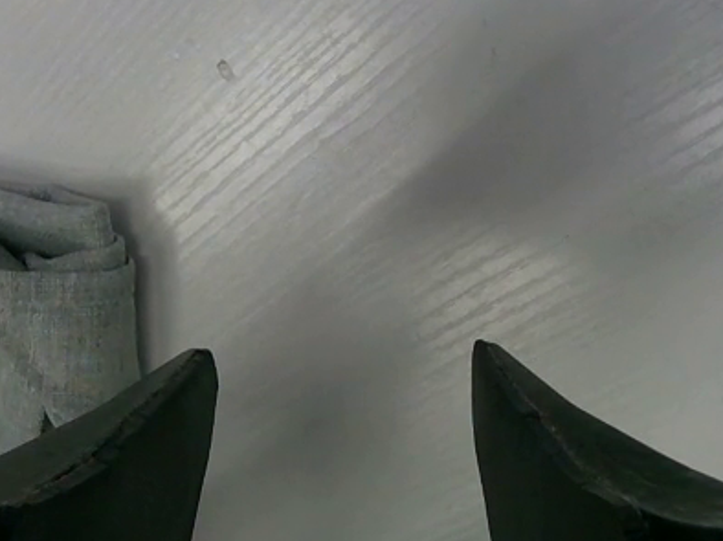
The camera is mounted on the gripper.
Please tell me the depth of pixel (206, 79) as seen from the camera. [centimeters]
~19.1 centimetres.
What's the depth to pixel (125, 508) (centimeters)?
~9.5 centimetres.
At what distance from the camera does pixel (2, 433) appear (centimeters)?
~23.1 centimetres.
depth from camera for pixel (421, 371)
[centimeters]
~21.1 centimetres.
